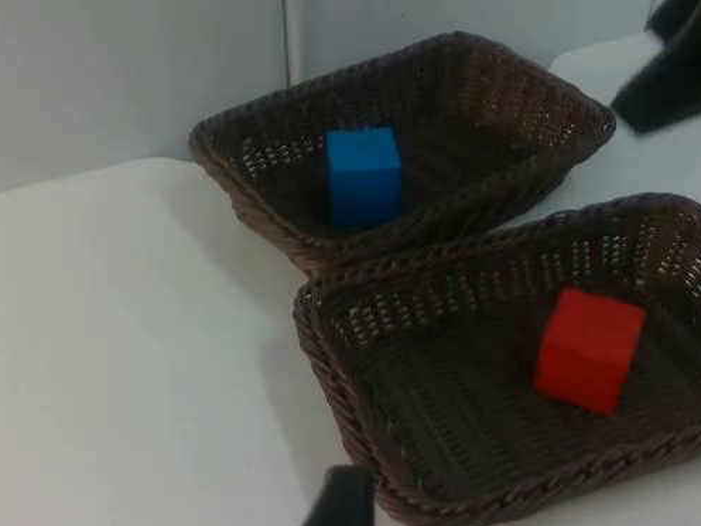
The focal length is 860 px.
Q1. What is the range offset of the spot at (402,328) behind the spot at (694,81)? Reply in plain English.
A1. That's about 8 in.

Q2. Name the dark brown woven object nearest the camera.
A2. It is a shallow basket with a woven rim.

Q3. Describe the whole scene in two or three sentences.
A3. Two dark brown woven baskets sit close together on a white surface, one behind the other. The rear basket holds a blue block and the front one holds a red block. Blurry dark shapes, probably parts of the gripper, show at the right and bottom edges.

Q4. Where along the depth axis is the blue cube at (363,176), counting from the camera? Reply in plain English.
A4. Depth: 24 in.

Q5. Out of the red cube at (590,349) and the spot at (393,23), which is closer in? Reply in plain English.
A5. The red cube at (590,349).

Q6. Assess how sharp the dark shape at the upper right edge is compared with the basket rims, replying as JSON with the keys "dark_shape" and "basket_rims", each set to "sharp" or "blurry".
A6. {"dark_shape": "blurry", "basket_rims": "sharp"}

Q7. Range to the spot at (540,314)? Reply in plain English.
A7. Roughly 23 in from the viewpoint.

